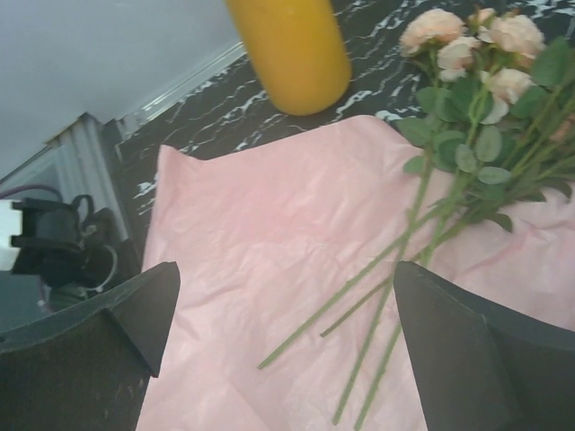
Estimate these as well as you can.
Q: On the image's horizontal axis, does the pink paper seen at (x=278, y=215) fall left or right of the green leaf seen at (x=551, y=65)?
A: left
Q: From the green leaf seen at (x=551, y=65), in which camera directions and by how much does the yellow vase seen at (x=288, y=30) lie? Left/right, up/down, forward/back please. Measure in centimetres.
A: left: 26.1 cm, up: 4.8 cm and forward: 3.2 cm
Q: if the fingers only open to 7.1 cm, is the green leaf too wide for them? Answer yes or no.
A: no
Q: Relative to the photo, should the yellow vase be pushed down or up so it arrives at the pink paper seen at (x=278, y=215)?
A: down
